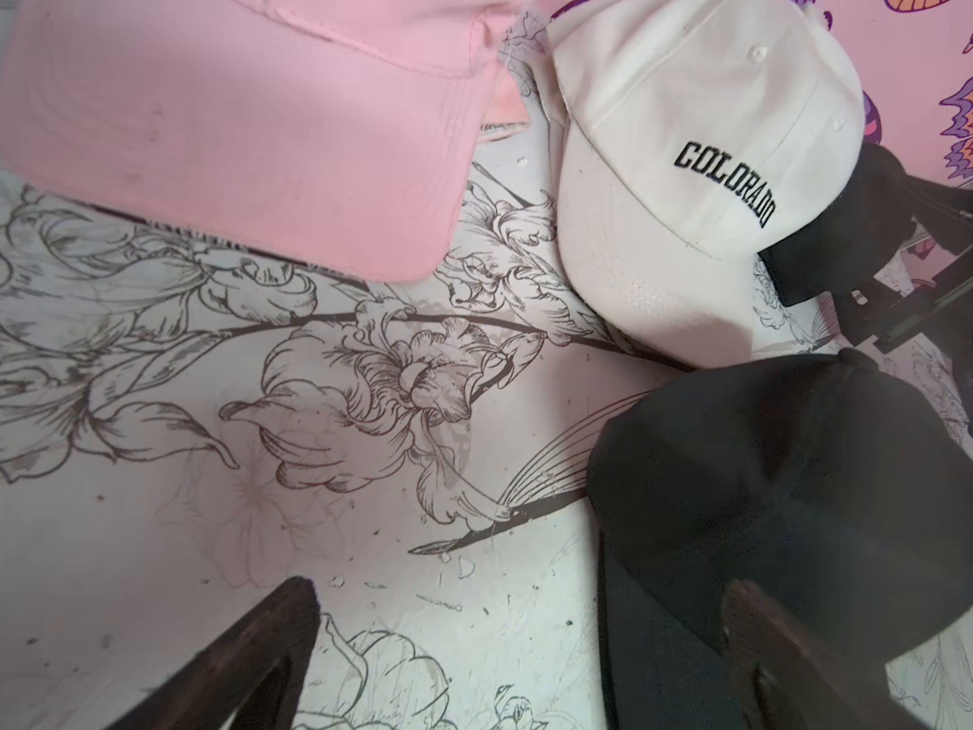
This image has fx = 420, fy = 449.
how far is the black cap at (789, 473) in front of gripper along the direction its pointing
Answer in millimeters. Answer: 51 mm
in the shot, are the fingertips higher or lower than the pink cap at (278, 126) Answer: Lower
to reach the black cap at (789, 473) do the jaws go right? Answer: Yes
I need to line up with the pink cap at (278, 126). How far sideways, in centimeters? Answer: Left 7.9 cm
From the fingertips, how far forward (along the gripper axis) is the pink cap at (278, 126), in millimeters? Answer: 92 mm
